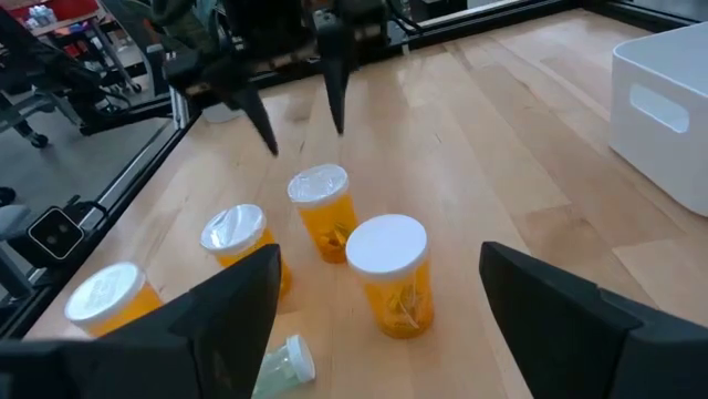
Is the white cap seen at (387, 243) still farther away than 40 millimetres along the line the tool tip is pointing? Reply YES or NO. YES.
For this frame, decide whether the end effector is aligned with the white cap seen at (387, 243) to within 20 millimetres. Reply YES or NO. NO.
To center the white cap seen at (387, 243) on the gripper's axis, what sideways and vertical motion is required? 8 millimetres right, 36 millimetres down.
